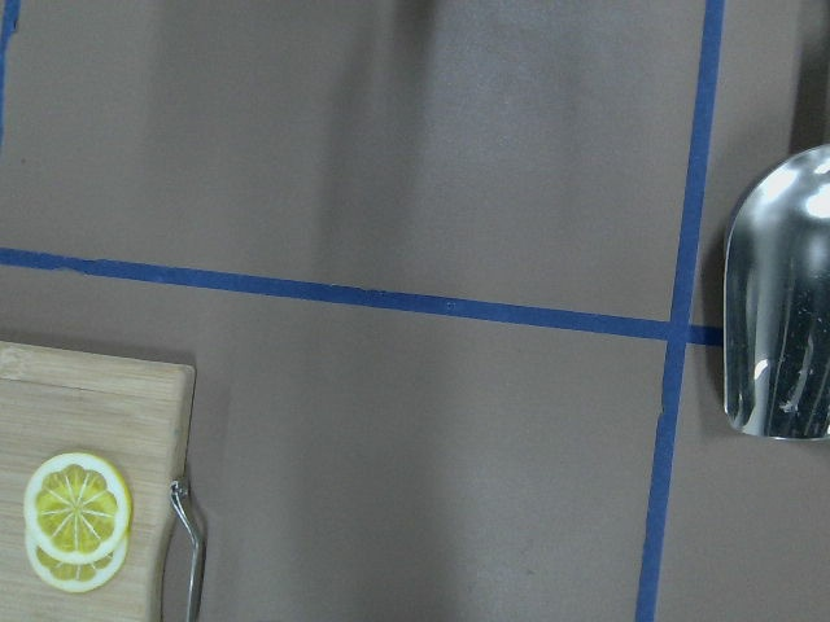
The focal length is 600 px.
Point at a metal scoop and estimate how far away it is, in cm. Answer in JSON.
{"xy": [777, 298], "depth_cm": 28.7}
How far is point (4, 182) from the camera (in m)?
0.347
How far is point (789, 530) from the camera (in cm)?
30.9
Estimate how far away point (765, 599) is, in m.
0.310
